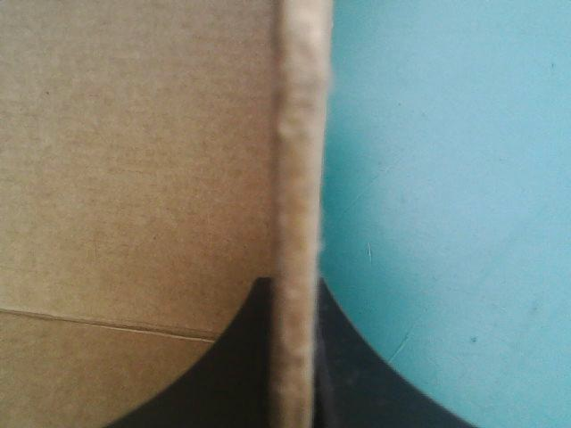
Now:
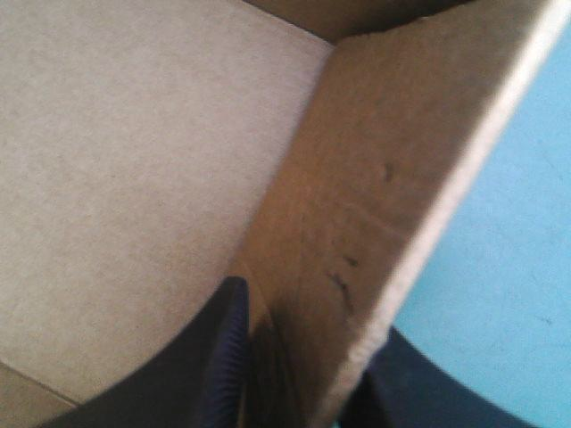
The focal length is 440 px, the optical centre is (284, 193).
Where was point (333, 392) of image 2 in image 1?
moved
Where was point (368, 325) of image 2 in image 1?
moved
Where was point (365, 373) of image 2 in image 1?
on the gripper
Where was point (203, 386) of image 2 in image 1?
on the gripper
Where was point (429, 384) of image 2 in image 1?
on the gripper
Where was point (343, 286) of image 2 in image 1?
on the gripper
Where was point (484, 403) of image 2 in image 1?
on the gripper
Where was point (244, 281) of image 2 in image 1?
on the gripper
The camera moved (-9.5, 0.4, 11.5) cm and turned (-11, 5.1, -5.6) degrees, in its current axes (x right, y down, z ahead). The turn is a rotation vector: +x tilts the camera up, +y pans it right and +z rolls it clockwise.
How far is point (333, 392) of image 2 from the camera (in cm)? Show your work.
Same point in image 1: it moved, so can't triangulate
Estimated depth: about 7.7 cm
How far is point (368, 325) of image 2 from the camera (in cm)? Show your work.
Same point in image 1: it moved, so can't triangulate
Estimated depth: about 7.4 cm
